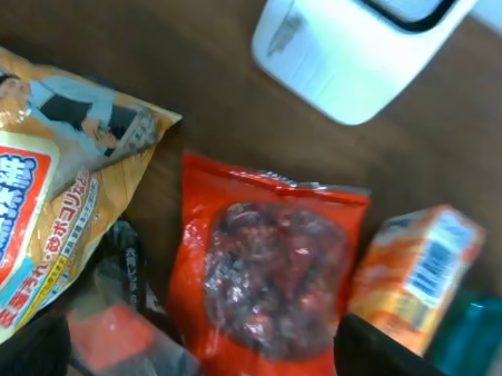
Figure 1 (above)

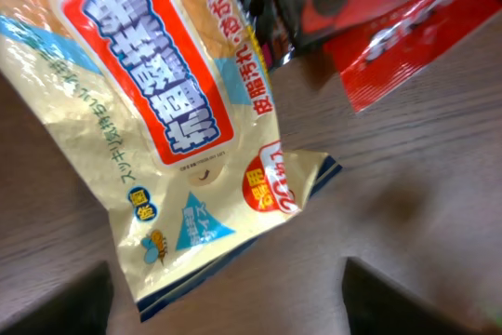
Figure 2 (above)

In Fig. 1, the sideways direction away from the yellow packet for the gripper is left.
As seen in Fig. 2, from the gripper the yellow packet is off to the left.
